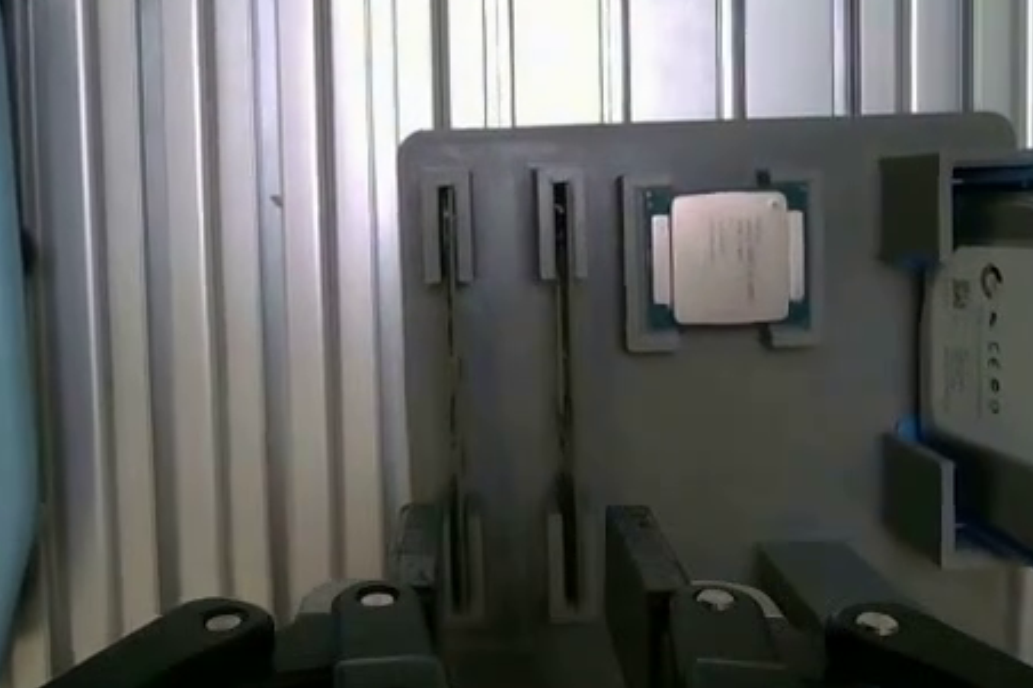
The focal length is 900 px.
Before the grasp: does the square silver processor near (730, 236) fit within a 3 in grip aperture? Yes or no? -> Yes.
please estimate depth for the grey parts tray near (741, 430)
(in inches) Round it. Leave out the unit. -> 12
